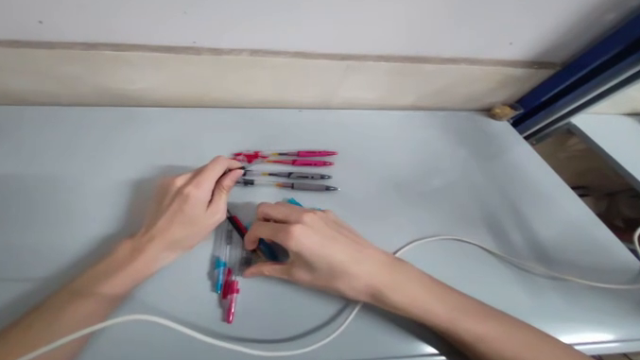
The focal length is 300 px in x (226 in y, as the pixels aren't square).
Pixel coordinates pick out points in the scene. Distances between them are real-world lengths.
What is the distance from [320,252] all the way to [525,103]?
48.8 cm

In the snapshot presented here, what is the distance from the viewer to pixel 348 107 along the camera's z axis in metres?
0.494

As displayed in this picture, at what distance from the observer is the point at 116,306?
0.280 metres

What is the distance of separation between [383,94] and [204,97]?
286 mm

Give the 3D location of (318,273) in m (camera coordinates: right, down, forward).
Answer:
(-0.005, 0.100, 0.293)

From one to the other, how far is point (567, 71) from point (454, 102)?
0.497 ft

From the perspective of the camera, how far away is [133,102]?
0.425 m

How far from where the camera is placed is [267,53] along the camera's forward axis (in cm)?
36.6

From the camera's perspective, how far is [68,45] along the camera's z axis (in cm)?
29.5

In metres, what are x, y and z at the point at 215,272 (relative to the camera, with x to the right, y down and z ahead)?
(-0.108, 0.120, 0.333)

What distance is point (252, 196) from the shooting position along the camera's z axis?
0.385 m

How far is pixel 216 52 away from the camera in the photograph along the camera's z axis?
34.9 cm

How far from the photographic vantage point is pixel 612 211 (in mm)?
1253

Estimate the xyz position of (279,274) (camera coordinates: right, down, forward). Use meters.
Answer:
(-0.040, 0.110, 0.313)

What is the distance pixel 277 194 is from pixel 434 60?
33.8 centimetres

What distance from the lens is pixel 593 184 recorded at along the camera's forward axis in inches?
44.21

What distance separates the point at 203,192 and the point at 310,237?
107 millimetres
